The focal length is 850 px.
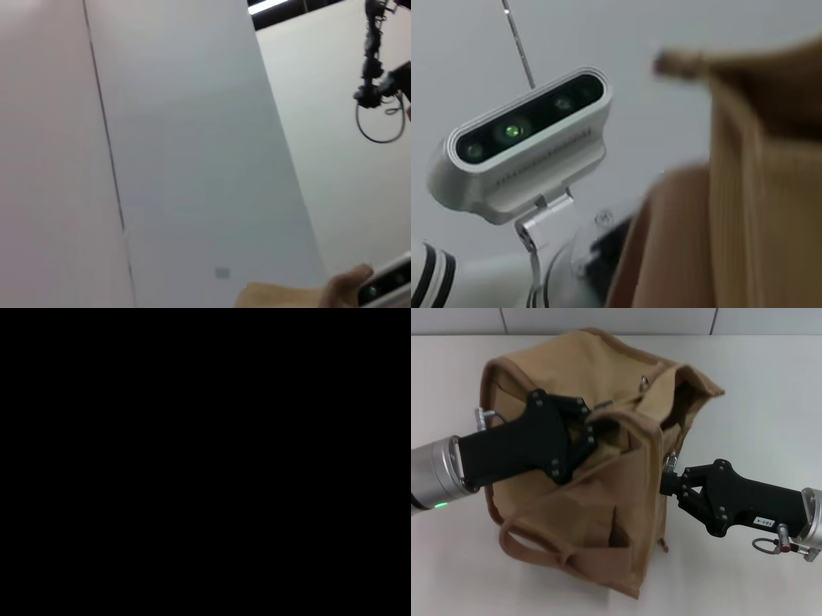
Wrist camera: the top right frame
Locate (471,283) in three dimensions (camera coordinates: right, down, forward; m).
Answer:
(-0.073, 0.065, 0.448)

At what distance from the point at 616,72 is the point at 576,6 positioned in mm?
74

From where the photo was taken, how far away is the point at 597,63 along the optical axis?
0.81 meters

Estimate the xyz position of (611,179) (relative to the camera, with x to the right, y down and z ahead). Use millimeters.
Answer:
(-5, 24, 809)

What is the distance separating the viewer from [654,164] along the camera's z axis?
0.82 m

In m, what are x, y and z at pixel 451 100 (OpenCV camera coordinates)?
(-0.149, -0.049, 0.782)

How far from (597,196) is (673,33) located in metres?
0.18

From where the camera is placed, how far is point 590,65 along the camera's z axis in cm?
81.2

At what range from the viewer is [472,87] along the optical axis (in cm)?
78.6

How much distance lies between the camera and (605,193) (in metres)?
0.81

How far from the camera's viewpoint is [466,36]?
2.586 feet

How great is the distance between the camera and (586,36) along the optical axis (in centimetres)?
81.2

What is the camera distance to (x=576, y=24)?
2.660ft

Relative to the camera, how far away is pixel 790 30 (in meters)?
0.86
